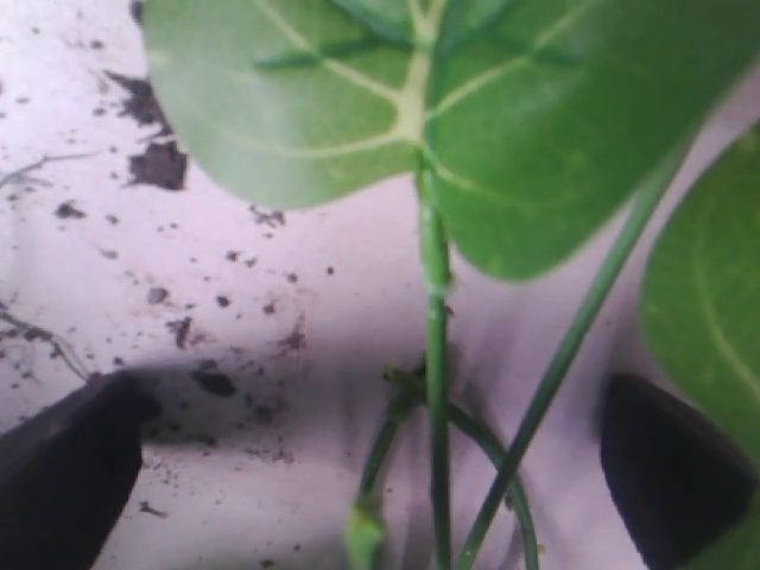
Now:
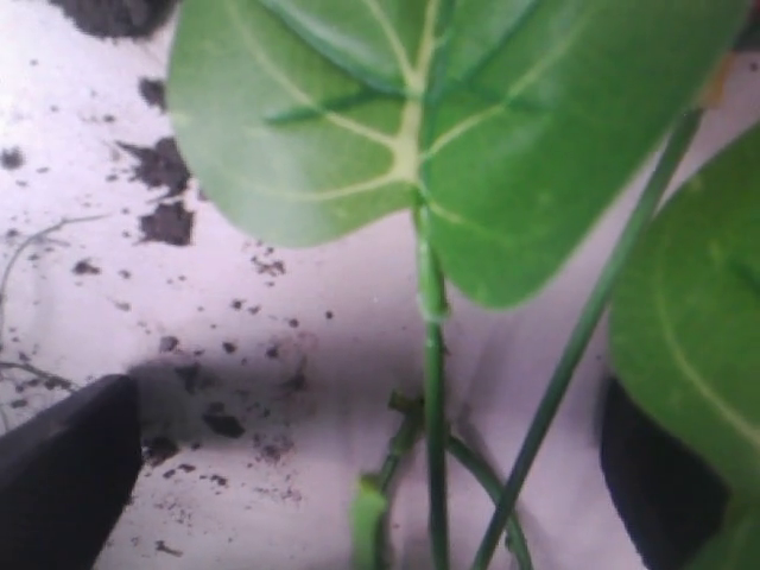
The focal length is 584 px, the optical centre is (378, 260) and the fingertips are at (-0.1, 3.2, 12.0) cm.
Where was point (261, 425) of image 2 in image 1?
[254, 385]
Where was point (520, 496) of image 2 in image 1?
[522, 462]
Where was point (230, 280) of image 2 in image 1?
[226, 230]
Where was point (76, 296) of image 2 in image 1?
[59, 241]
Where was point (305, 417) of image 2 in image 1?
[301, 377]
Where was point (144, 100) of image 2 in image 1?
[135, 25]
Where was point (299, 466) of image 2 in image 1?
[293, 427]
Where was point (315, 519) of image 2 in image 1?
[307, 482]
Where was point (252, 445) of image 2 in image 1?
[244, 406]
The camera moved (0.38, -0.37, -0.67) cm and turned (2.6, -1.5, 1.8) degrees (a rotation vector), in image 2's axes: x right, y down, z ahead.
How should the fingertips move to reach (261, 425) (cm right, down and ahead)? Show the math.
Same point in image 1: (254, 385)
Lens distortion: small
With the camera's turn undone = (254, 385) rotated by (-2.6, 1.5, -1.8) degrees = (273, 416)
Shift in x = 273 - 261 = 12 px
Pixels from centre = 273 - 378 = -105 px
Depth = (focal length * move right - pixels from centre * move ahead) / shift = (584 * 0.38 - (-105) * (-0.67)) / 12 = (221.92 - 70.35) / 12 = 151.57 / 12 = 12.6 cm
Right of the camera = (x - centre x) * depth / focal length = (261 - 378) * 12.6 / 584 = -2.5 cm
Down from the camera = (y - centre y) * depth / focal length = (425 - 260) * 12.6 / 584 = 3.6 cm
From the fingertips = (right, down, depth) - fingertips = (-2.5, 3.6, 12.6) - (-0.1, 3.2, 12.0) = (-2.4, 0.4, 0.6) cm
Between the fingers? maybe
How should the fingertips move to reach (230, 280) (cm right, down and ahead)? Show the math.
Same point in image 1: (226, 230)
Lens distortion: small
With the camera's turn undone = (226, 230) rotated by (-2.6, 1.5, -1.8) degrees = (242, 261)
Shift in y = 261 - 280 = -19 px
Pixels from centre = 261 - 260 = 1 px
Depth = (focal length * move down - pixels from centre * move ahead) / shift = (584 * (-0.37) - 1 * (-0.67)) / (-19) = (-216.08 - (-0.67)) / (-19) = -215.41 / (-19) = 11.3 cm
Right of the camera = (x - centre x) * depth / focal length = (230 - 378) * 11.3 / 584 = -2.9 cm
Down from the camera = (y - centre y) * depth / focal length = (280 - 260) * 11.3 / 584 = 0.4 cm
From the fingertips = (right, down, depth) - fingertips = (-2.9, 0.4, 11.3) - (-0.1, 3.2, 12.0) = (-2.8, -2.8, -0.7) cm
Between the fingers? no
